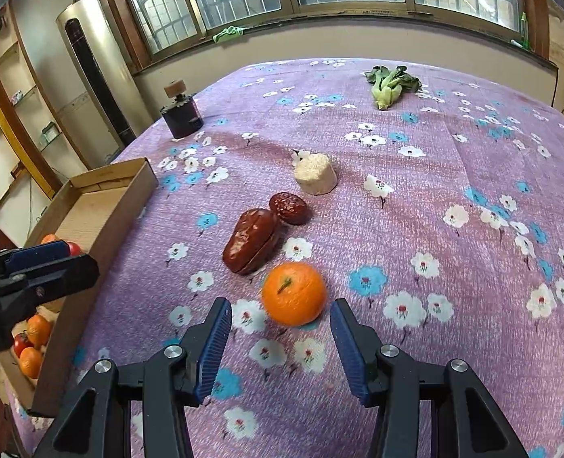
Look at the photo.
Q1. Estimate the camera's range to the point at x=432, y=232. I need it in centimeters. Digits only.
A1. 15.2

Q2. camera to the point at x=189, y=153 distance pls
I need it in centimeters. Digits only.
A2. 29.7

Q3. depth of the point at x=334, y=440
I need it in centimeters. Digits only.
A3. 9.0

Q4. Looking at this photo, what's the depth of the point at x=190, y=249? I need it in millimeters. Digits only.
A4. 196

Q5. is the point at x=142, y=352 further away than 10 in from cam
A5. no

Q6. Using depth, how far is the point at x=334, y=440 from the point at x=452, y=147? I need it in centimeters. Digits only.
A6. 27.3

